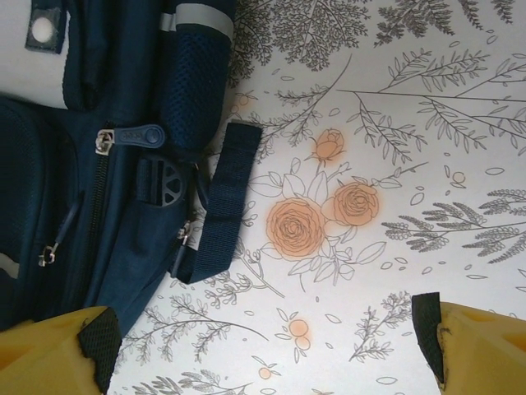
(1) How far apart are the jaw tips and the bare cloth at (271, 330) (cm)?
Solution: 13.3 cm.
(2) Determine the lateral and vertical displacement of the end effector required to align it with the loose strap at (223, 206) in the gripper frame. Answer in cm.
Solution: Move 2.8 cm left and 2.5 cm down.
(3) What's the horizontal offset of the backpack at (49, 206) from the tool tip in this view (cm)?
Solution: 12.6 cm left, roughly.
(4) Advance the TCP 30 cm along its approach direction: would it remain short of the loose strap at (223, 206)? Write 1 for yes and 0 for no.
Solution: 0
